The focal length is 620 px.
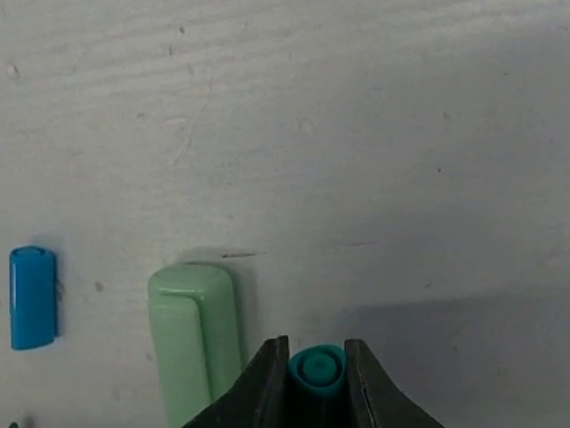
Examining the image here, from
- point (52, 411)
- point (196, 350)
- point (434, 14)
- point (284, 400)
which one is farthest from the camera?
point (52, 411)

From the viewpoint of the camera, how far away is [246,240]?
6.57 inches

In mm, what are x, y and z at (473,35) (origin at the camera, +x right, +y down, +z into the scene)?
(42, -39, 136)

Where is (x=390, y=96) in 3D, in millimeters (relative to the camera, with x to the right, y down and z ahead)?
(25, -27, 145)

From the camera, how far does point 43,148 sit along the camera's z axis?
182 millimetres

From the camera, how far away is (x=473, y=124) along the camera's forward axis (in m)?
0.140

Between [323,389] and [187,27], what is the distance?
0.095 metres

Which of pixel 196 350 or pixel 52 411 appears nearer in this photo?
pixel 196 350

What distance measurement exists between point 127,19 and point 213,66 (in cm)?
2.6

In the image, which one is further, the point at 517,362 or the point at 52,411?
the point at 52,411

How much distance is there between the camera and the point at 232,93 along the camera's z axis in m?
0.158

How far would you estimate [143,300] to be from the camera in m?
0.183

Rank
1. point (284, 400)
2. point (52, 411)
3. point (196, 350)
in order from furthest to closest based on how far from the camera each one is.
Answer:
point (52, 411), point (196, 350), point (284, 400)

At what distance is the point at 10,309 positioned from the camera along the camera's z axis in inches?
7.42

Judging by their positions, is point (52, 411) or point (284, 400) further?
point (52, 411)

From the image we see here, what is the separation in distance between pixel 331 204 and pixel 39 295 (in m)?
0.095

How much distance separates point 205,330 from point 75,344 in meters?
0.058

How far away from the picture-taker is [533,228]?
141 mm

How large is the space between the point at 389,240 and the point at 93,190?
0.086 m

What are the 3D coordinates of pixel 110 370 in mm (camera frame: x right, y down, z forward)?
(-55, 49, 194)

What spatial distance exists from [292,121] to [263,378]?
70 millimetres

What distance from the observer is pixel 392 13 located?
0.140 metres

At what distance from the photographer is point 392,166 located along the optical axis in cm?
14.9
